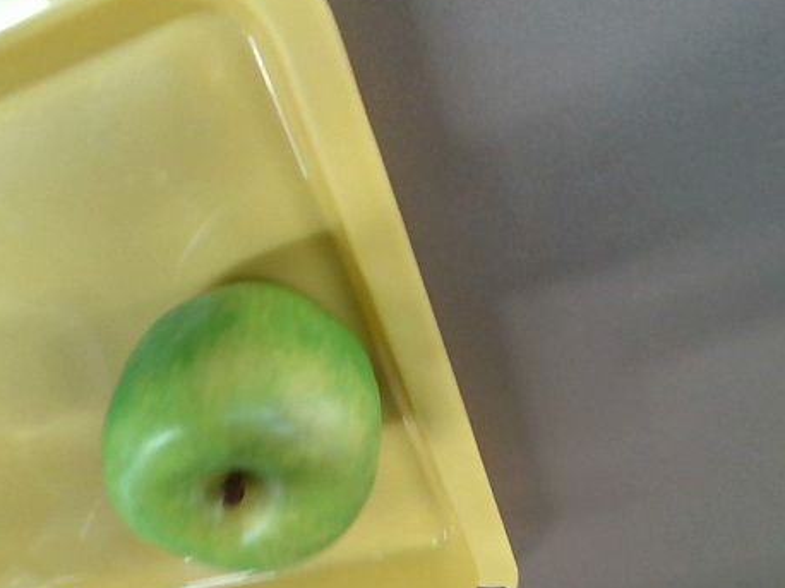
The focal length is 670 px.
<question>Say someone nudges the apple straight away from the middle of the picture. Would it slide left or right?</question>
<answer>Left</answer>
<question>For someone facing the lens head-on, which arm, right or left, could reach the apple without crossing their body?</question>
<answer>Right</answer>
